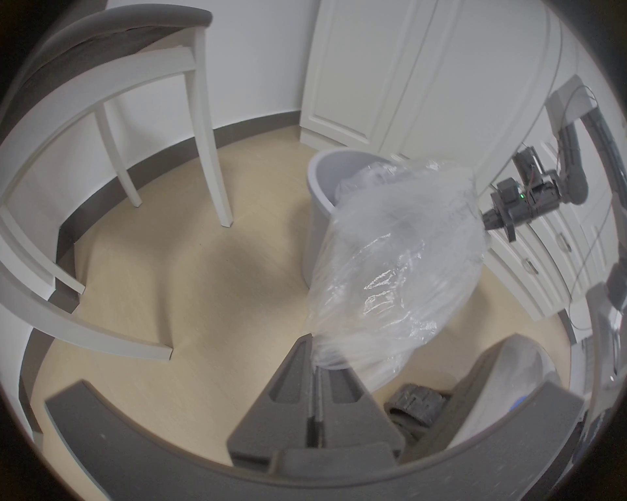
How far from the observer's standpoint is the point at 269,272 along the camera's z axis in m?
0.37

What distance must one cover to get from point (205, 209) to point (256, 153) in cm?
36.9

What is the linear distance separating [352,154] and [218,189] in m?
0.28

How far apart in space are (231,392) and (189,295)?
213 mm

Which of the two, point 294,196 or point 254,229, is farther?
point 294,196

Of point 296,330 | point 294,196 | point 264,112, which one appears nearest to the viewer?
point 296,330

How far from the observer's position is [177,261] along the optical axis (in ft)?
1.11

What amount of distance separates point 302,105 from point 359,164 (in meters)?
0.61

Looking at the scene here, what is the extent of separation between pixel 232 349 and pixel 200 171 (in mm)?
619

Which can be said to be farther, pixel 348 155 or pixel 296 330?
pixel 296 330

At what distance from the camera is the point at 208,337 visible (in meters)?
0.27

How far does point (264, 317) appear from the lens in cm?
31.6

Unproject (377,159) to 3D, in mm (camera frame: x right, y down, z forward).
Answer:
(117, -166, 275)

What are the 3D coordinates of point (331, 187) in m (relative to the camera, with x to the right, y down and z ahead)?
(0.032, -0.111, 0.284)

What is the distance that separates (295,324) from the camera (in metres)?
0.32

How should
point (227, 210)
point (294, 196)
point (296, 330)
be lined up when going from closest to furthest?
1. point (296, 330)
2. point (227, 210)
3. point (294, 196)

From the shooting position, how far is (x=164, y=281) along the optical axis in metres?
0.31

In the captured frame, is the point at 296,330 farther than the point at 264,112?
No

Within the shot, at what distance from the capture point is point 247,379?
246mm

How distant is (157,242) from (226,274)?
0.24m

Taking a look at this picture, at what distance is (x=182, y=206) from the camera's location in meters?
0.43

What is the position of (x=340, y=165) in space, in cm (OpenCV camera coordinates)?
(4.7, -14.5, 26.8)

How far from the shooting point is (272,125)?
778mm
